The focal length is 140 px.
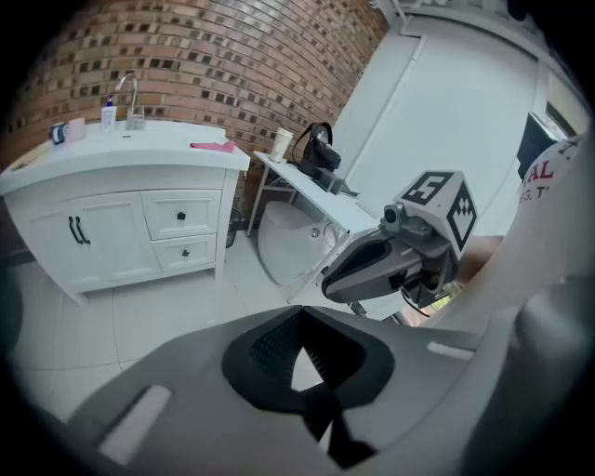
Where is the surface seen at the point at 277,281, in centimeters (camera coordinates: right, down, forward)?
(-17.0, 35.2, 106.5)

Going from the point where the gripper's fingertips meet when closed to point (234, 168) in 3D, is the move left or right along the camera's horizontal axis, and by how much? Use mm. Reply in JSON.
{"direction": "left", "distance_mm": 248}

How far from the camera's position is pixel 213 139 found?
2.126 feet

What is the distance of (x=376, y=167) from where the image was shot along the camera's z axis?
1.003 m

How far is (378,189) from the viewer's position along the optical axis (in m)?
1.018

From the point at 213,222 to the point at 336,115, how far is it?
1500 mm

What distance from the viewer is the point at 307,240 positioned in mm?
805

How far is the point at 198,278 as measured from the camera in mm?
818

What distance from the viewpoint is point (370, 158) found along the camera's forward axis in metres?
1.028

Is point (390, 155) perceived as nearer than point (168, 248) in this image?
No

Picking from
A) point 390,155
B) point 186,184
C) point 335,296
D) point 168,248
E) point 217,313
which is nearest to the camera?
point 335,296

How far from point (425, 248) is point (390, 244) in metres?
0.036

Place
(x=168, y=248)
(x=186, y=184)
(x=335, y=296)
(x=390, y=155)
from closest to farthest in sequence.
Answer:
(x=335, y=296) < (x=186, y=184) < (x=168, y=248) < (x=390, y=155)

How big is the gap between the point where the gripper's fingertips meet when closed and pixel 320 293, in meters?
1.233

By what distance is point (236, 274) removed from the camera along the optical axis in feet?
3.266

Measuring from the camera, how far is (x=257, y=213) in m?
1.308

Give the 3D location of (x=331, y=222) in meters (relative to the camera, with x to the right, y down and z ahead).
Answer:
(0.197, -0.085, 0.839)

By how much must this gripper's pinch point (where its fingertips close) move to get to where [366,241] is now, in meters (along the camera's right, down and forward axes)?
(0.073, -0.048, 0.048)

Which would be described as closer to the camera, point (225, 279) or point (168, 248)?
point (168, 248)

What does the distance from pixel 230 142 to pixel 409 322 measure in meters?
1.868

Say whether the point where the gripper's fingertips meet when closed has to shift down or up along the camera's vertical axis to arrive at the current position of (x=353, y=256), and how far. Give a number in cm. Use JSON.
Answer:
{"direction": "up", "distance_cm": 3.0}

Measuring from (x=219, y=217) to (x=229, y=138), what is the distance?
61.6 cm

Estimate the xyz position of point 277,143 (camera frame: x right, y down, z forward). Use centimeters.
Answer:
(-13.1, -56.5, 75.5)

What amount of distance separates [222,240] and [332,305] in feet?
3.437

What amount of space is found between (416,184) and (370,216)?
80.8cm

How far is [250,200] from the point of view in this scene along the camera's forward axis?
1.244 metres

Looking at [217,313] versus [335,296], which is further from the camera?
[217,313]
